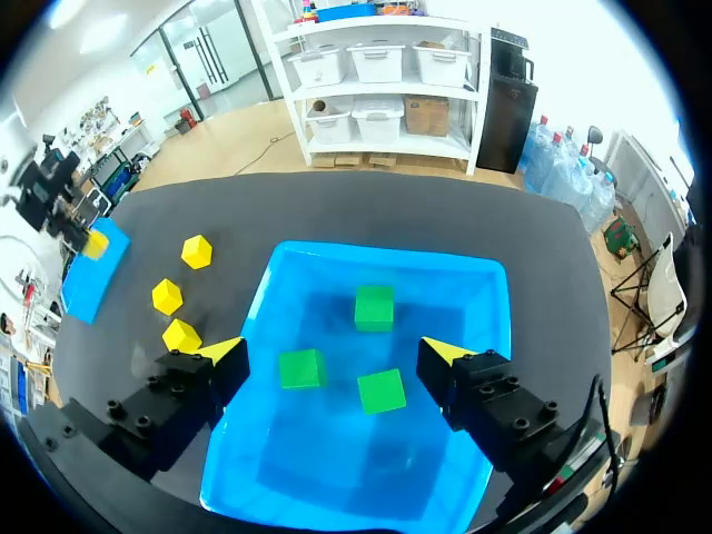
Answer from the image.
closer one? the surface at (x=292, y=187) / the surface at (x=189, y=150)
the surface at (x=292, y=187)
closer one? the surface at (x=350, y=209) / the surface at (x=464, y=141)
the surface at (x=350, y=209)
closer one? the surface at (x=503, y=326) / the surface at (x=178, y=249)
the surface at (x=503, y=326)
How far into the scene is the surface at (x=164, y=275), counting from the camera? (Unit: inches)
11.3 inches
